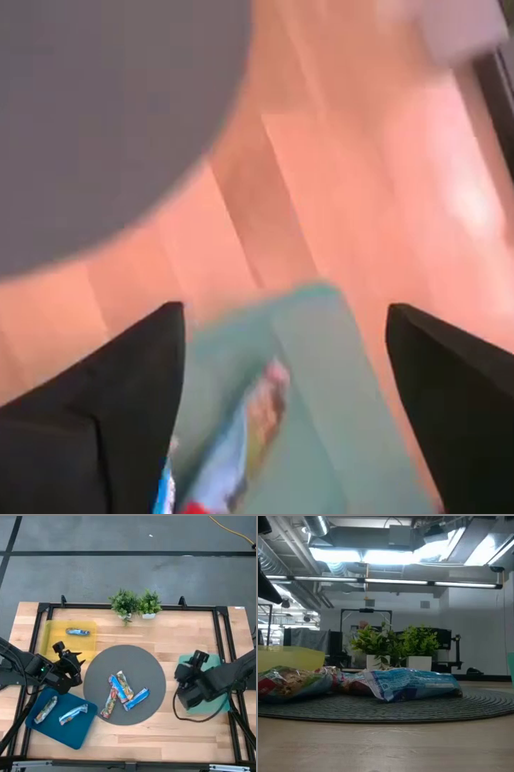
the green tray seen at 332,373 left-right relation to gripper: Right.
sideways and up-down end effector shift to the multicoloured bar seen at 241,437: Left 0.8 cm, down 13.4 cm.
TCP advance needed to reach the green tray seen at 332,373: 17.3 cm.
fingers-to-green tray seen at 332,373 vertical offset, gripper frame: Down 12.9 cm.
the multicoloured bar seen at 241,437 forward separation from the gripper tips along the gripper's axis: 11.6 cm.
